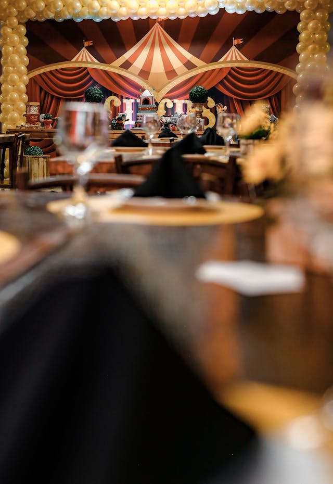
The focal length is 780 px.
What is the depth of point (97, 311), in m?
0.864
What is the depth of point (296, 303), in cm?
81.0
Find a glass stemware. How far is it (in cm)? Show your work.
Pixel: (81, 145)
Opposite edges: (77, 217), (84, 103)
Size in pixels = √((84 − 77)² + (217 − 103)²) = 114 px
Real size ≈ 17.9 cm
Distance from the camera = focal length × real size ÷ size in pixels = 780 × 17.9 ÷ 114 = 122.5 cm
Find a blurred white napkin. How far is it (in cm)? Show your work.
Pixel: (253, 277)
Opposite edges: (196, 271), (304, 282)
Size in pixels = √((304 − 196)² + (282 − 271)²) = 109 px
Real size ≈ 12.0 cm
Distance from the camera = focal length × real size ÷ size in pixels = 780 × 12.0 ÷ 109 = 85.9 cm
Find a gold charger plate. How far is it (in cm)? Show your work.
Pixel: (163, 215)
Opposite edges: (46, 205), (261, 215)
Size in pixels = √((261 − 46)² + (215 − 205)²) = 215 px
Real size ≈ 33.2 cm
Distance from the camera = focal length × real size ÷ size in pixels = 780 × 33.2 ÷ 215 = 120.4 cm
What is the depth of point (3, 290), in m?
0.810
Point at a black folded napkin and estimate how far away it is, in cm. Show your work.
Pixel: (170, 178)
Opposite edges: (136, 189), (191, 174)
Size in pixels = √((191 − 136)² + (189 − 174)²) = 57 px
Real size ≈ 9.2 cm
Distance from the camera = focal length × real size ÷ size in pixels = 780 × 9.2 ÷ 57 = 125.9 cm
